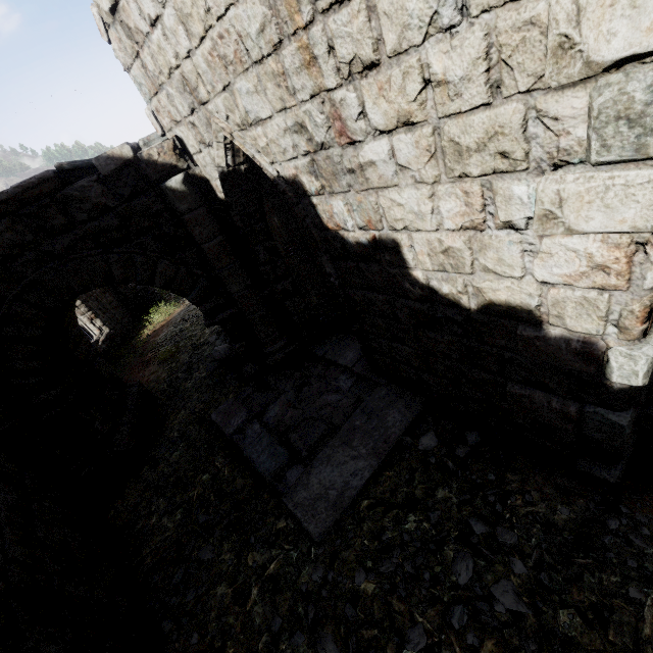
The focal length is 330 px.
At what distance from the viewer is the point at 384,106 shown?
2.40 metres

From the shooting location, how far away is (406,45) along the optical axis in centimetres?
204

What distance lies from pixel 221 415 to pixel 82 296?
10771 mm

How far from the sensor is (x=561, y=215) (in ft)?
6.56

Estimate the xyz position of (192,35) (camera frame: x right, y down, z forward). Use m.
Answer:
(-1.36, -2.96, 3.32)

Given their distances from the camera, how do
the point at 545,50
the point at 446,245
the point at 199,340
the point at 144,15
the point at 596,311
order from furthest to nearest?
the point at 199,340 > the point at 144,15 > the point at 446,245 > the point at 596,311 > the point at 545,50

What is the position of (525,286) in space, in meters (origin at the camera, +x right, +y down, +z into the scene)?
(1.55, -0.31, 2.54)

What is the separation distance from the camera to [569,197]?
1913mm

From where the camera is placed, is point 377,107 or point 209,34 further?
point 209,34

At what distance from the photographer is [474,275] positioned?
281cm

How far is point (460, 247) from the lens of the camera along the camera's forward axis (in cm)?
272

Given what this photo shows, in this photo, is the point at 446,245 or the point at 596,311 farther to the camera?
the point at 446,245

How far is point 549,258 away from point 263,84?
2919mm

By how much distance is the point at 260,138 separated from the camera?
3617 mm

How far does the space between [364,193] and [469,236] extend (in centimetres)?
106

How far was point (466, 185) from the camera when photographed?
235 cm

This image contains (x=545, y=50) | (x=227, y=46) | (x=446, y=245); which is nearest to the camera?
(x=545, y=50)

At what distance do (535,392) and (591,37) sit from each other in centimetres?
270

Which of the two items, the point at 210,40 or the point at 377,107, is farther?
the point at 210,40

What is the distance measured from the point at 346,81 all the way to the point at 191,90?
2515 millimetres

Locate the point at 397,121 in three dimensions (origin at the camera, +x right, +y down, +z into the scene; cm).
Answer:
(52, -151, 240)

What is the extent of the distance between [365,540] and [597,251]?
3.57 meters

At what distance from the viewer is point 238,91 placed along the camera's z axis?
3383 millimetres
